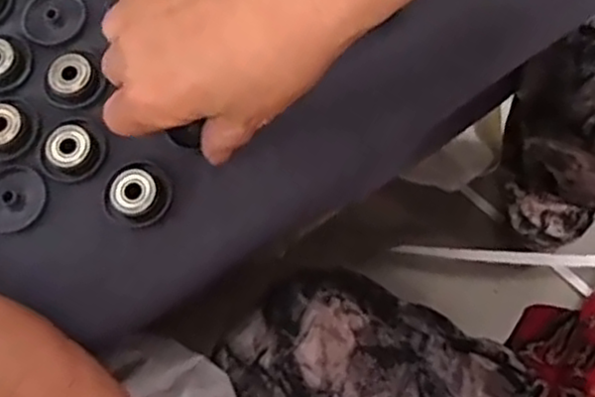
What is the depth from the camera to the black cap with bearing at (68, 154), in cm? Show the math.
Opposite edges: (40, 150), (104, 150)
Physical size parallel to the image plane: about 3.2 cm
Apparent size = 104 - 40 = 64 px
Focal length: about 730 px
Depth = focal length * physical size / apparent size = 730 * 3.2 / 64 = 36.5 cm
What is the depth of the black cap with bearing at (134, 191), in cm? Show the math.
Opposite edges: (104, 194), (171, 194)
Physical size parallel to the image plane: about 3.3 cm
Apparent size = 171 - 104 = 67 px
Depth = focal length * physical size / apparent size = 730 * 3.3 / 67 = 36.0 cm
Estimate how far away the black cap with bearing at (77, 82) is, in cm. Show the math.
Opposite edges: (44, 79), (102, 79)
Physical size parallel to the image plane: about 3.0 cm
Apparent size = 102 - 44 = 58 px
Depth = focal length * physical size / apparent size = 730 * 3.0 / 58 = 37.8 cm
